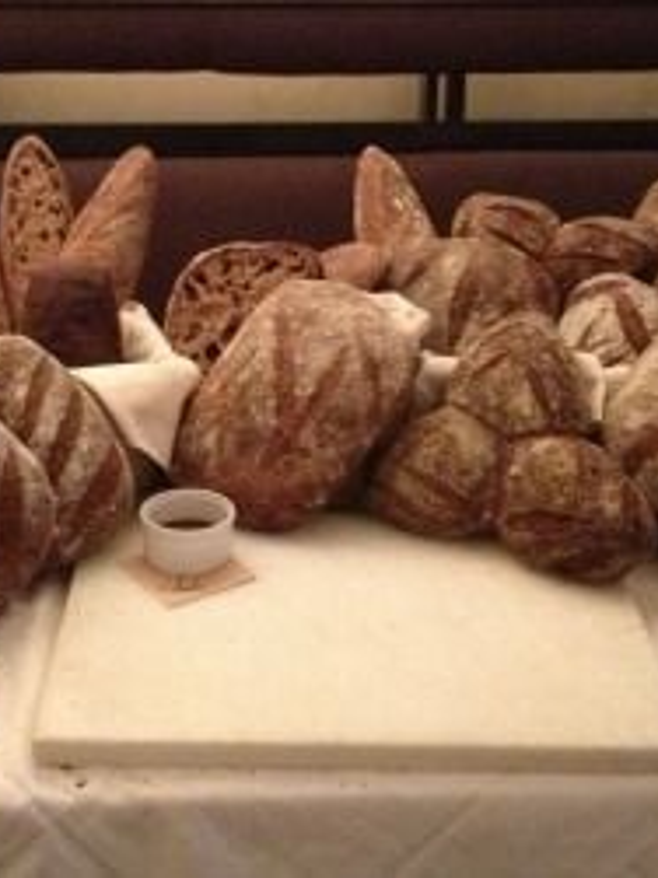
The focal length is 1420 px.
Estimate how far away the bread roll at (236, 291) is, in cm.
115.9
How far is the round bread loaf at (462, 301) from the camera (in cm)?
119.1
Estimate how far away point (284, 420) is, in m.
1.02
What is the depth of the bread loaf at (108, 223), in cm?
122.1
